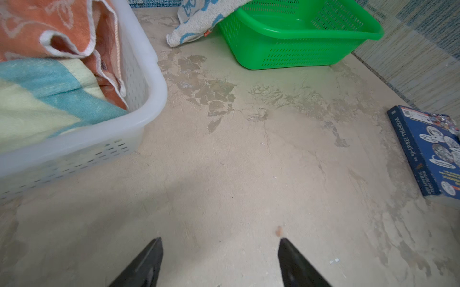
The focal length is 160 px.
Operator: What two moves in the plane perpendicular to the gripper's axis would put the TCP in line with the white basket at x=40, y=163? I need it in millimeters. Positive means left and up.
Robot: 106, 32
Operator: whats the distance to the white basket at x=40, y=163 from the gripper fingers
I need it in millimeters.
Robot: 112
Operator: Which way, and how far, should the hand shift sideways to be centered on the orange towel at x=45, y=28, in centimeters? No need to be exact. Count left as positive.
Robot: 15
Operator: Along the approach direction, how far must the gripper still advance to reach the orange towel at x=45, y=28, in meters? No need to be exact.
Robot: 0.11
